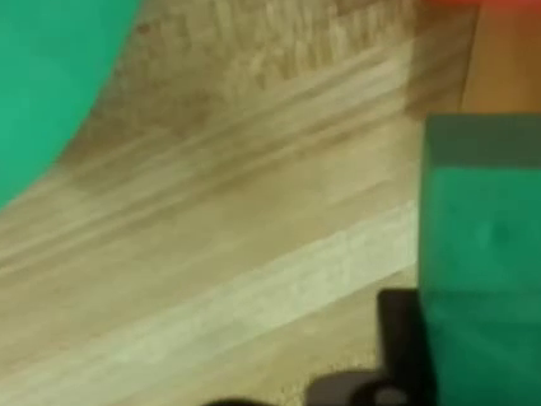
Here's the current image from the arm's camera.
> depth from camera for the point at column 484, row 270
136 millimetres.
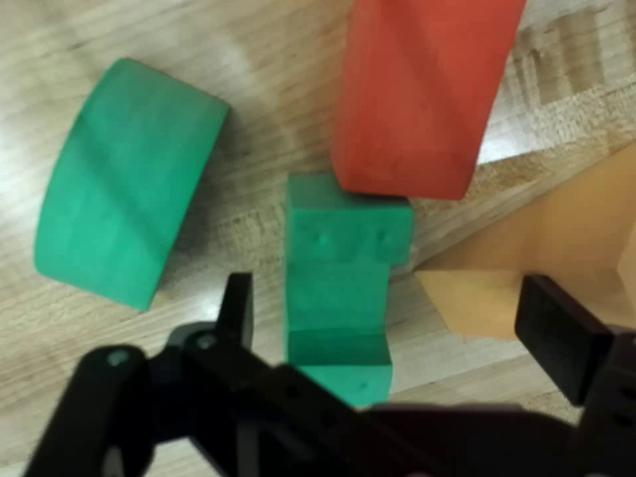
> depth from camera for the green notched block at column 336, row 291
169 millimetres.
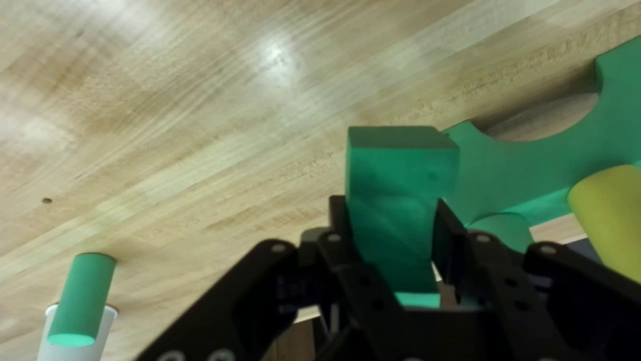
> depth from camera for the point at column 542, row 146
220 millimetres.
